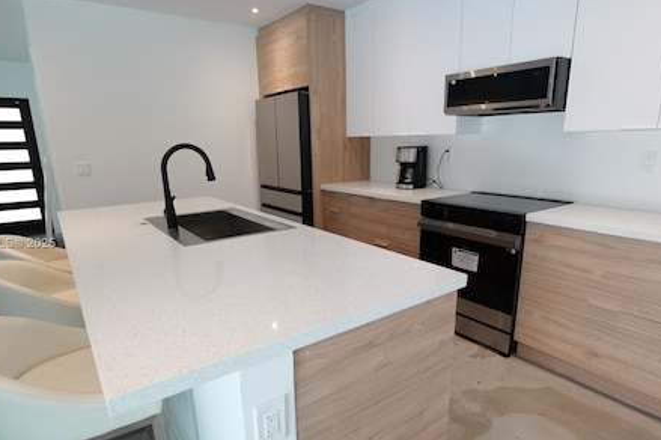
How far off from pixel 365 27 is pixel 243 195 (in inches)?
82.9

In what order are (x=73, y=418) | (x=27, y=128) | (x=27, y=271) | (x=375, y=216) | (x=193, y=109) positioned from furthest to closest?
(x=27, y=128) → (x=193, y=109) → (x=375, y=216) → (x=27, y=271) → (x=73, y=418)

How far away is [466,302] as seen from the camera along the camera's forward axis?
103 inches

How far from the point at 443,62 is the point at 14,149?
652 centimetres

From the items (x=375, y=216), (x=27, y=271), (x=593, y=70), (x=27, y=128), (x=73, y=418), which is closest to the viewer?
(x=73, y=418)

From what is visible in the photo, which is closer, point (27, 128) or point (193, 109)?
point (193, 109)

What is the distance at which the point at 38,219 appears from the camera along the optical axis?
6564 millimetres

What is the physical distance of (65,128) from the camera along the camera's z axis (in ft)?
11.6

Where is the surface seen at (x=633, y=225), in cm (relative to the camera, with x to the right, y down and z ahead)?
(144, 3, 184)

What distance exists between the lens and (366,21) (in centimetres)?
351

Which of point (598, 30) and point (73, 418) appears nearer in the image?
point (73, 418)

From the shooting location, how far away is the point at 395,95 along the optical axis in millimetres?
3322

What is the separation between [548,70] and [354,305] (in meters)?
1.94

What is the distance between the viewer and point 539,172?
8.79ft

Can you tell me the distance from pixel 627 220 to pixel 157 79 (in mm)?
3891

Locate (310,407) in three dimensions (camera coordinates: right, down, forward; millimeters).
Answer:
(-48, 474, 977)

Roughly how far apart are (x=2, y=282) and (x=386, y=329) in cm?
140

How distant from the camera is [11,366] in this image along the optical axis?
1.28 m

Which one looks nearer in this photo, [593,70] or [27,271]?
[27,271]

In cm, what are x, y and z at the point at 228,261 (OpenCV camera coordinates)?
(-37, 16, 147)

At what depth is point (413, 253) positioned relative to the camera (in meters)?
2.95

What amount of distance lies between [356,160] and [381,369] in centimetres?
305

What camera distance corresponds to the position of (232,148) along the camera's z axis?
4.34 metres
